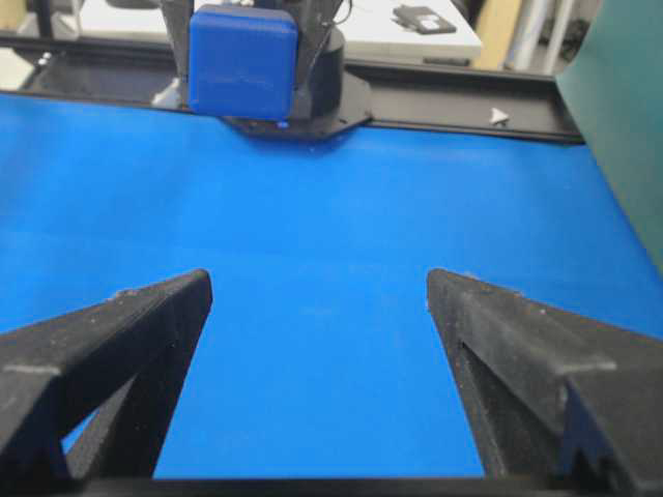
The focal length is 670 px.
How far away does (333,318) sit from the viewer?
54.5 centimetres

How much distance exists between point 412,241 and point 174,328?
20.32 inches

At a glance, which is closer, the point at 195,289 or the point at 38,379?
the point at 38,379

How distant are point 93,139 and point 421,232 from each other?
35.7 centimetres

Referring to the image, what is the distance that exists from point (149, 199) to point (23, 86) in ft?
1.010

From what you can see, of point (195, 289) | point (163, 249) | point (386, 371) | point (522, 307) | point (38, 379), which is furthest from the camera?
point (163, 249)

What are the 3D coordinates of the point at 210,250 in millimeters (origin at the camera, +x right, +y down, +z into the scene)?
(-102, -7, 595)

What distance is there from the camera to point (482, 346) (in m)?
0.123

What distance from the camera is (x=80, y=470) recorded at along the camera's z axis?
0.373 feet

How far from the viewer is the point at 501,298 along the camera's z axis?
0.407ft

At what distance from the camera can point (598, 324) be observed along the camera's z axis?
0.108 meters

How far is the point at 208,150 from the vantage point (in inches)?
28.26

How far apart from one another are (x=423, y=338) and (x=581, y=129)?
43.3 cm

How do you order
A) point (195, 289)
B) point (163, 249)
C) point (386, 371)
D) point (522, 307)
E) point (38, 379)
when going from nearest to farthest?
point (38, 379) < point (522, 307) < point (195, 289) < point (386, 371) < point (163, 249)

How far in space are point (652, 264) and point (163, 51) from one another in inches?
25.37

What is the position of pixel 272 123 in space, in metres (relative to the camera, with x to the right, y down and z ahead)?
(-0.059, -0.148, 0.745)

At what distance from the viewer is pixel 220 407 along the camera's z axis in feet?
1.531

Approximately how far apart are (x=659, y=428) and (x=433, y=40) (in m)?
1.155

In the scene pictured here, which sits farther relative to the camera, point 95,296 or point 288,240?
point 288,240

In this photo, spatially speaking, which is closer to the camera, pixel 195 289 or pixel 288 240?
pixel 195 289

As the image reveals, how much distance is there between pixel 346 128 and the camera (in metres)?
0.756

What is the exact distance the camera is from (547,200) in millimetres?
709

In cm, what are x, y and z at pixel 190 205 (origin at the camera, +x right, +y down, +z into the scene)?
(-13.0, -5.0, 64.1)
